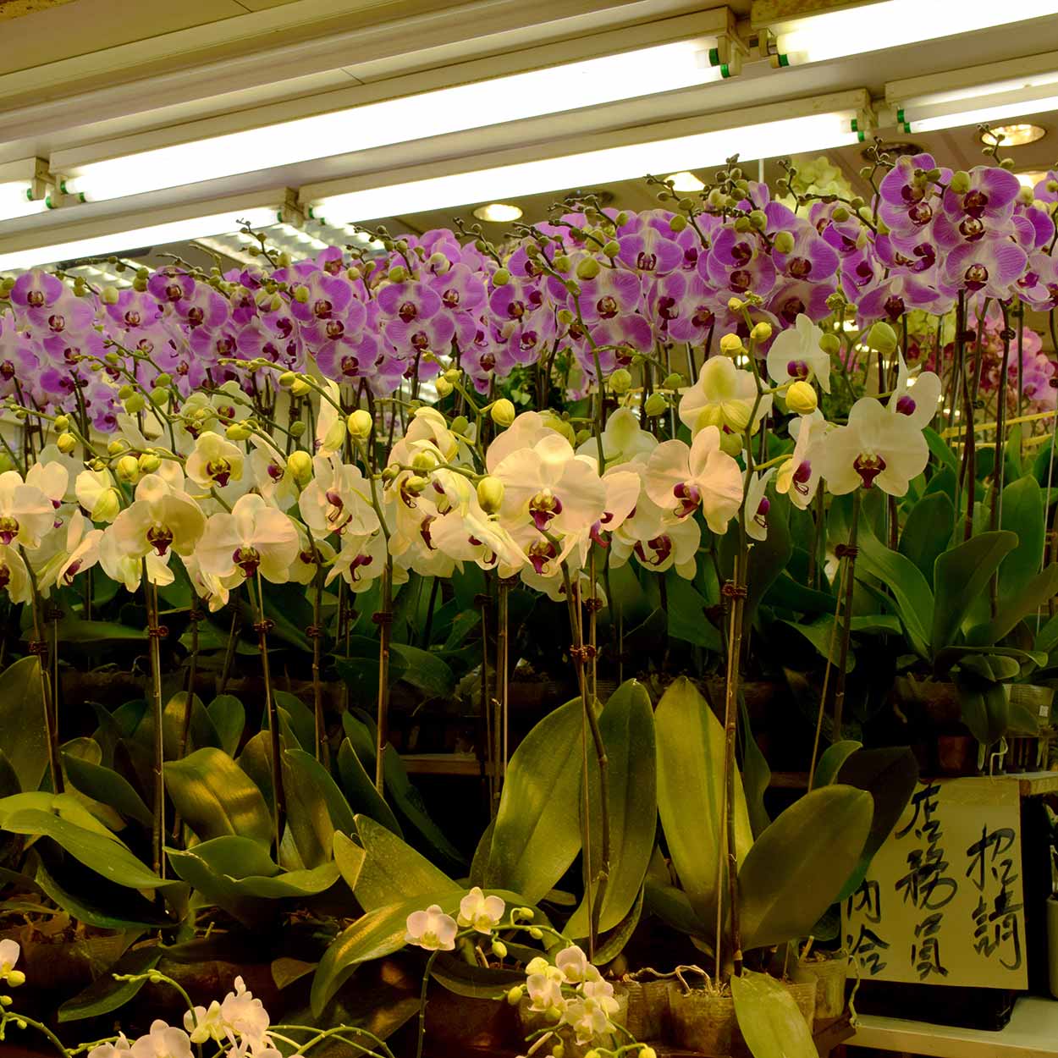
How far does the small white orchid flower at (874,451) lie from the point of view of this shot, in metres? 1.579 metres.
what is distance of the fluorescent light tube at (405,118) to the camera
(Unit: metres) 3.174 metres.
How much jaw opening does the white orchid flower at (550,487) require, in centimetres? 9.5 centimetres.
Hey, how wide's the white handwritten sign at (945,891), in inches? 8.4 inches.
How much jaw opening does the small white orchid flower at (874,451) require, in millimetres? 93 millimetres.
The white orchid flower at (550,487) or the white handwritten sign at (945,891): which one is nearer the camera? The white orchid flower.
